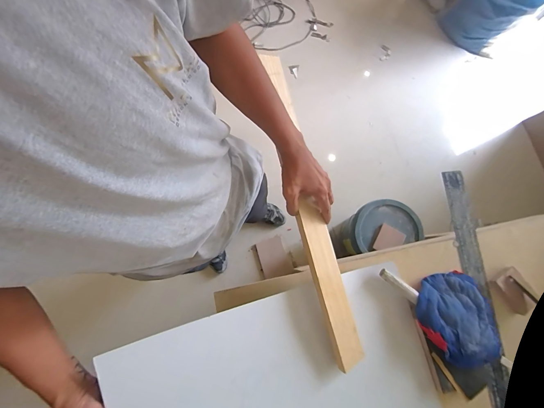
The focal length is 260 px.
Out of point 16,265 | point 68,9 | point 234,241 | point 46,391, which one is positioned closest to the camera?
point 68,9

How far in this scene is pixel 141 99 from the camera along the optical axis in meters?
0.191

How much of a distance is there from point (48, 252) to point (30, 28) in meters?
0.172

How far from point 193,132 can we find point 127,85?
4.01 inches

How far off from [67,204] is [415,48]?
6.339 ft

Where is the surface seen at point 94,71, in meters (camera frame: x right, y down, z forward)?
(-0.107, -0.080, 0.154)

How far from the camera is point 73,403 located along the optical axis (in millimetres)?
386

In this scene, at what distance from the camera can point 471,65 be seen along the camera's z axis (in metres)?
1.586

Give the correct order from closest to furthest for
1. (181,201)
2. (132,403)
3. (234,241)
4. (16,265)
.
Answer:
(16,265) < (181,201) < (132,403) < (234,241)

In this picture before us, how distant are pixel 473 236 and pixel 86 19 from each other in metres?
0.771

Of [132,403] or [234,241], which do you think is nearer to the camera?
[132,403]

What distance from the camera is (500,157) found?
1555 millimetres

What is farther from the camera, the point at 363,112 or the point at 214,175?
the point at 363,112

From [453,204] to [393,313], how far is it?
29.8cm

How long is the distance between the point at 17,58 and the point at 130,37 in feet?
0.216

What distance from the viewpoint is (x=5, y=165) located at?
148 millimetres

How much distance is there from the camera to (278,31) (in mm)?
1584

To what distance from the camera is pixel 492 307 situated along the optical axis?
568 millimetres

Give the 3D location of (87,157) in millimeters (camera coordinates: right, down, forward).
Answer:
(-131, -33, 180)

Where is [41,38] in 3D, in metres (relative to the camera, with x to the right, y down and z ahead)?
(-0.117, -0.084, 0.129)

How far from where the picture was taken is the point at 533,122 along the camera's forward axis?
4.843ft

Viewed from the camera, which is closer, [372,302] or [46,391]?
[46,391]

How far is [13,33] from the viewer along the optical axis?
0.399ft
